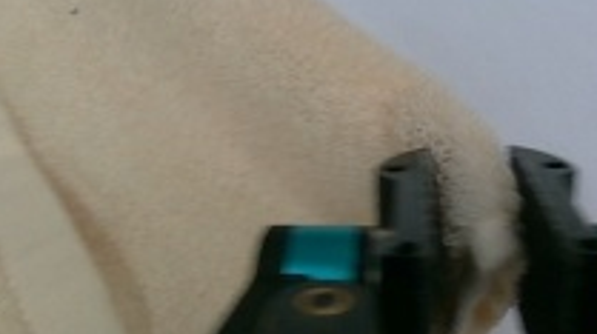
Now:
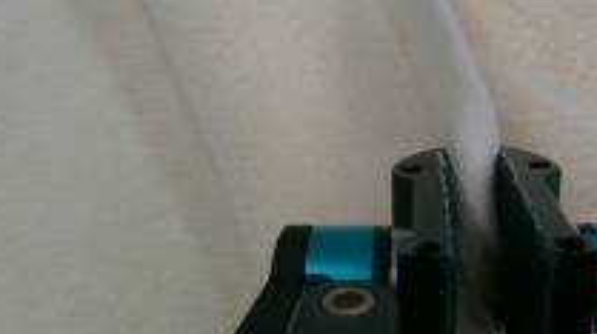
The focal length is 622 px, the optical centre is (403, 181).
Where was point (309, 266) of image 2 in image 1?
on the gripper
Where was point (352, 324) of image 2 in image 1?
on the gripper
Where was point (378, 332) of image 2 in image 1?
on the gripper
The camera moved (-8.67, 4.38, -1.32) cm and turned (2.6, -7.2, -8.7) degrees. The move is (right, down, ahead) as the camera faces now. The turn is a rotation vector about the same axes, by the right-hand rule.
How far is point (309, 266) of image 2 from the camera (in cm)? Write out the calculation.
Match in image 1: it moves with the camera, so can't triangulate
Estimated depth ~ 8.3 cm
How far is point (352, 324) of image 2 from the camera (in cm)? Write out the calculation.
Match in image 1: it moves with the camera, so can't triangulate
Estimated depth ~ 6.6 cm
